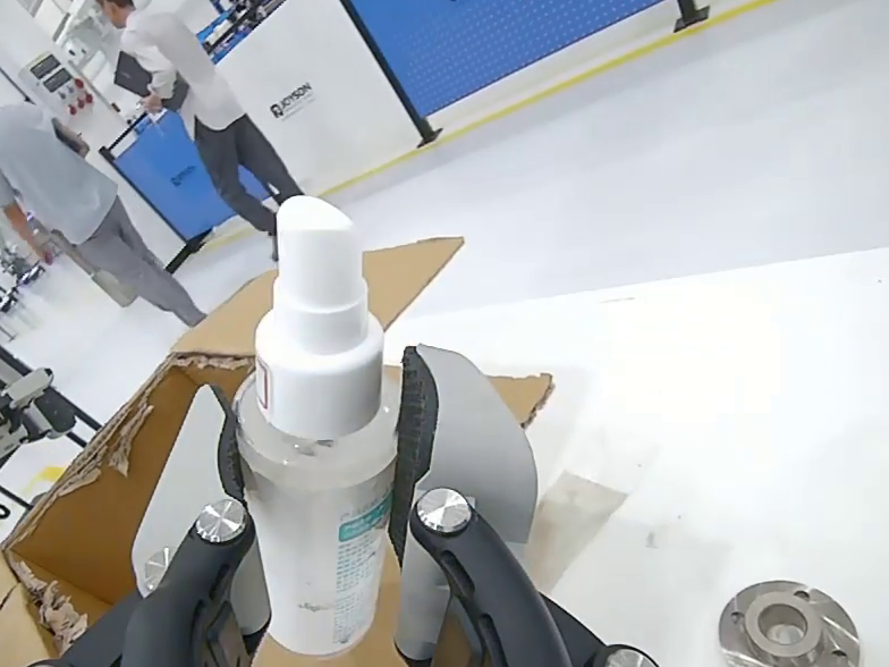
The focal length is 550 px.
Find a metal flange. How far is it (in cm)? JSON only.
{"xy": [788, 641], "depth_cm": 23.9}
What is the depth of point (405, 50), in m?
2.953
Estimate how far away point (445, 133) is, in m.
3.160
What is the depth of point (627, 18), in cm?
235.0
